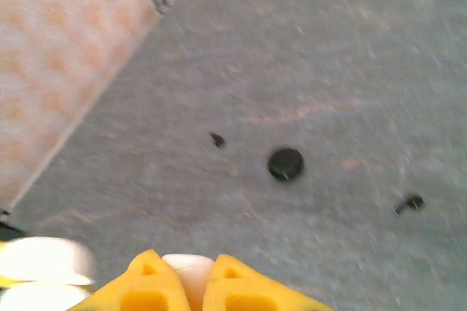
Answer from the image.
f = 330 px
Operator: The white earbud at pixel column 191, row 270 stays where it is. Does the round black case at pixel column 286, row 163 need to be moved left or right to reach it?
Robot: left
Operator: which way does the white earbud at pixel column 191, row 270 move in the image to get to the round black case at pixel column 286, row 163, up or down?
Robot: up
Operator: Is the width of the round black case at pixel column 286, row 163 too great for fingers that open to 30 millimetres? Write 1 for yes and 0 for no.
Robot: 1
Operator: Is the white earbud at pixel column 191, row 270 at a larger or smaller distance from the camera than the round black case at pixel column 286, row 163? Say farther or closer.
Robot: closer
